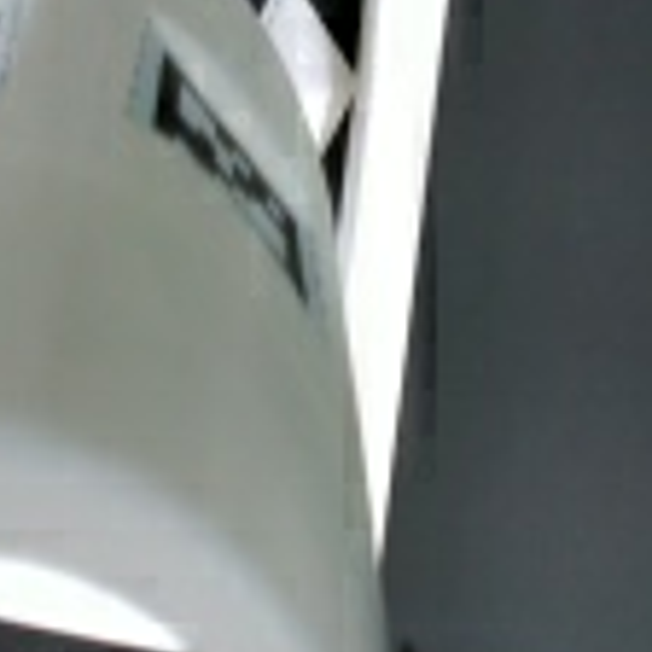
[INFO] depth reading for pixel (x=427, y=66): 278 mm
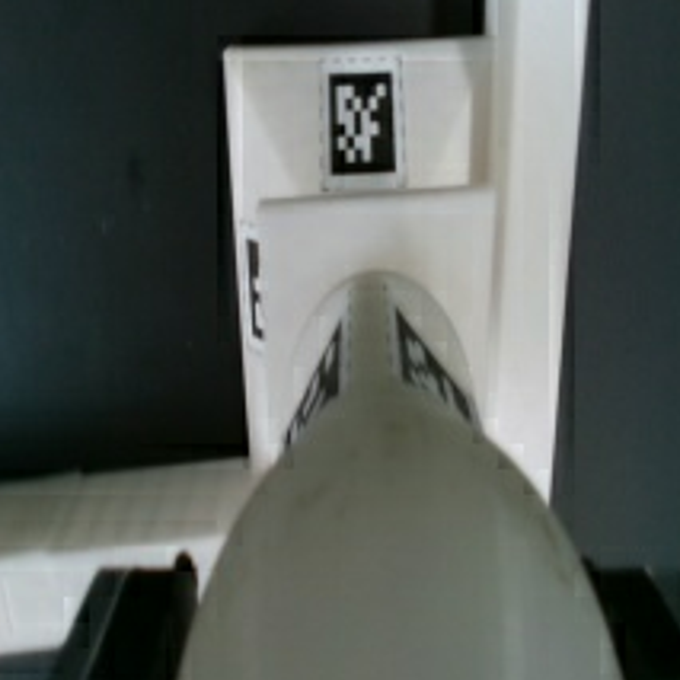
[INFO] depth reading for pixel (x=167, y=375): 191 mm
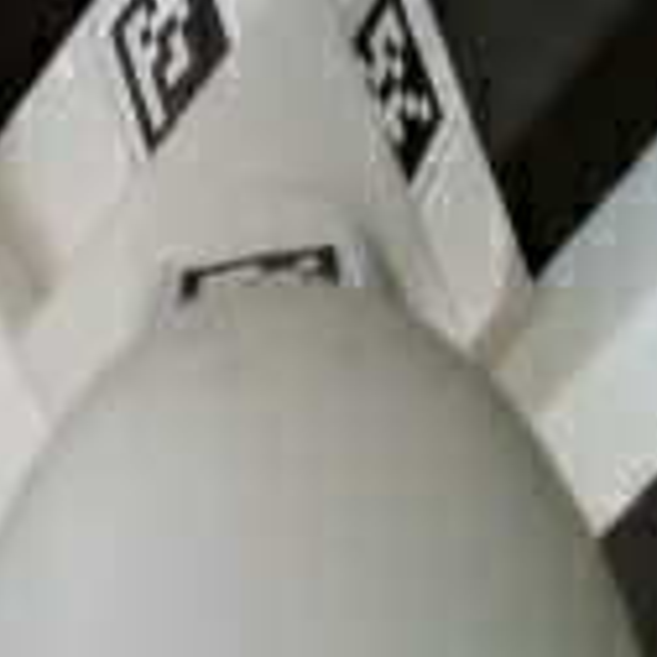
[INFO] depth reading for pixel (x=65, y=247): 170 mm
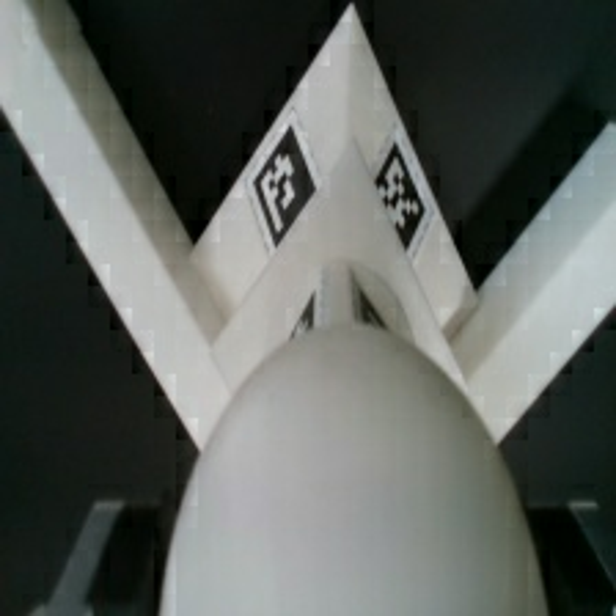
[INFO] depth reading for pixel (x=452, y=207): 184 mm
